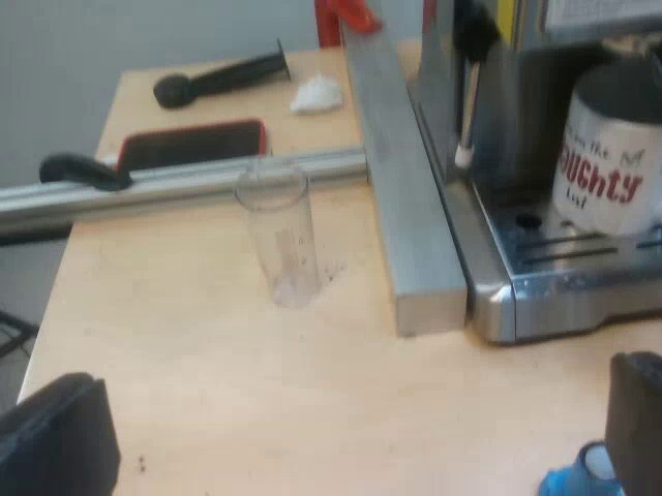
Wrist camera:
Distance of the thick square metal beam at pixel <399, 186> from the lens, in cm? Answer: 51.1 cm.
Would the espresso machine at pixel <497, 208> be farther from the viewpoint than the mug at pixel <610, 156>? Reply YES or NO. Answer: YES.
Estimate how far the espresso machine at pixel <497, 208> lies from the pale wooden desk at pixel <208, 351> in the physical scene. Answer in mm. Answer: 243 mm.
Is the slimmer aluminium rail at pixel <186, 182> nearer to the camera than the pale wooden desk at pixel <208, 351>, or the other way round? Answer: The pale wooden desk.
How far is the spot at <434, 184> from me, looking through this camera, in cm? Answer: 50.8 cm.
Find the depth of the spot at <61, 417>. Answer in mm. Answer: 102 mm.
